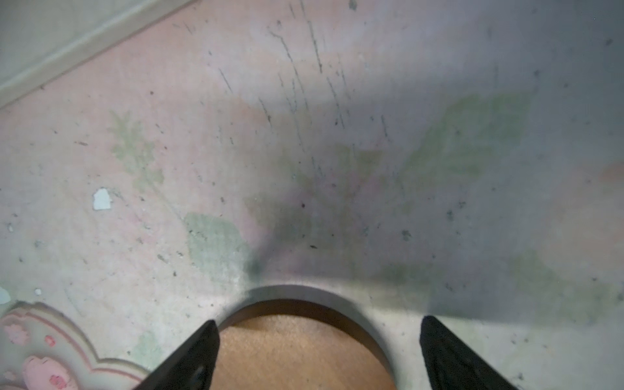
fingertips → the pink coaster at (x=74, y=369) - 157 millimetres
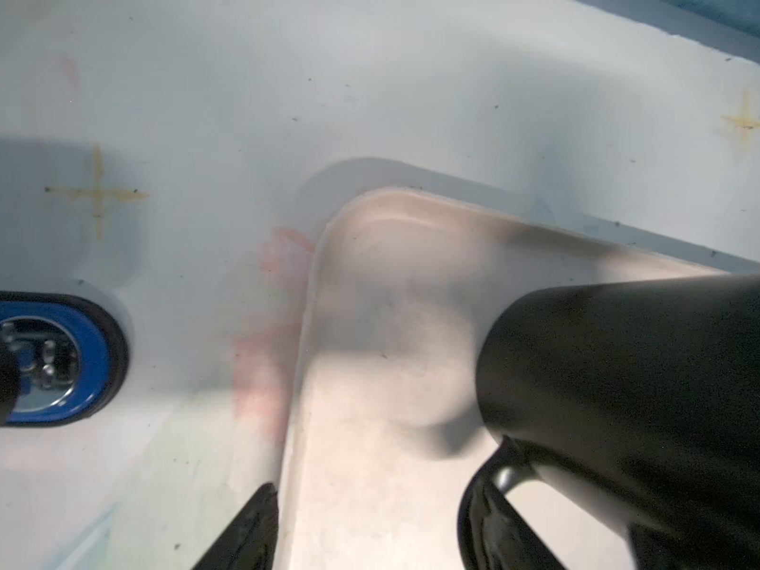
fingertips → the black cup - 78 millimetres
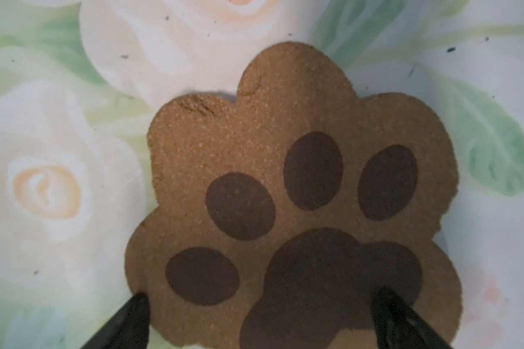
fingertips → the brown paw-shaped coaster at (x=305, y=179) - 41 millimetres
